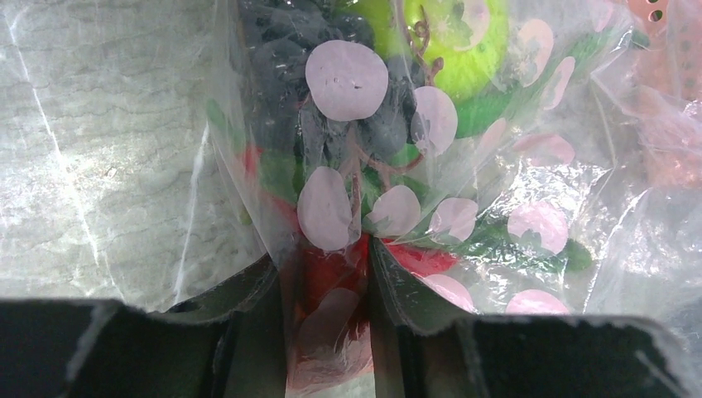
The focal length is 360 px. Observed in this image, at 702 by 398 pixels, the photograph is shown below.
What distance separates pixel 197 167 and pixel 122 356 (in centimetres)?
14.0

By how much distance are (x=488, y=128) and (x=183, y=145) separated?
0.443ft

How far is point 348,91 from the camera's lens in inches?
4.69

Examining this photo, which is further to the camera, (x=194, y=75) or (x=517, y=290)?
(x=517, y=290)

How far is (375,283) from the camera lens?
0.093m

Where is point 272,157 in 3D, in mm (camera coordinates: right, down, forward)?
(-26, -15, 119)

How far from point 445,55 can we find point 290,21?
5.9cm

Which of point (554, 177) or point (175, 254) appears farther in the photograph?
point (554, 177)

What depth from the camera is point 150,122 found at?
0.152 meters

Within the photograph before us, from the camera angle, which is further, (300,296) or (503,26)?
(503,26)

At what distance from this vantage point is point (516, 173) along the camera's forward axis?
18.2cm

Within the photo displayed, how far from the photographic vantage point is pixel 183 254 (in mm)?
159

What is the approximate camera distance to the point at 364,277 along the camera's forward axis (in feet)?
0.422

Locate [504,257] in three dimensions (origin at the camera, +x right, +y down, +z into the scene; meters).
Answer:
(0.077, 0.028, 0.177)

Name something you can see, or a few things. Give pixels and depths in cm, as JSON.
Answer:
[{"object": "green apple", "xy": [452, 41], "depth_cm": 13.7}]

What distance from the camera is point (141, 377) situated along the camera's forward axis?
36 millimetres

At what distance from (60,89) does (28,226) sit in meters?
0.054

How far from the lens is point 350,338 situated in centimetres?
12.9
